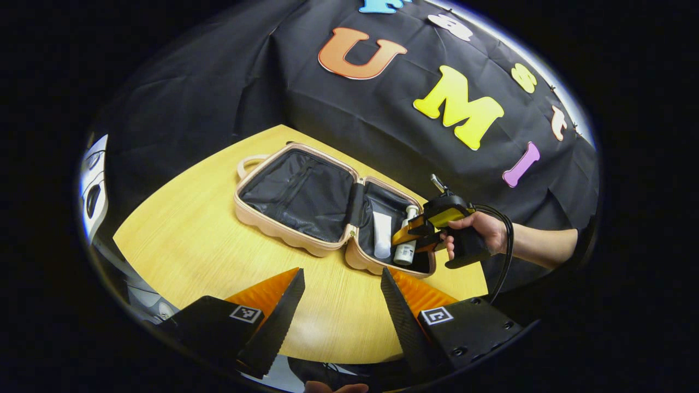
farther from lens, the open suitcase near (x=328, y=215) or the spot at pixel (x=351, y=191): spot at pixel (x=351, y=191)
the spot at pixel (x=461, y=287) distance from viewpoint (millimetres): 428
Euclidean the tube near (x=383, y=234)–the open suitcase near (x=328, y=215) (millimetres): 163
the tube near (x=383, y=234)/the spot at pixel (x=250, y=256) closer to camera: spot at pixel (x=250, y=256)
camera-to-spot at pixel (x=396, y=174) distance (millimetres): 735
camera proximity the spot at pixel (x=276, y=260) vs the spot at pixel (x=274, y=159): spot at pixel (x=276, y=260)
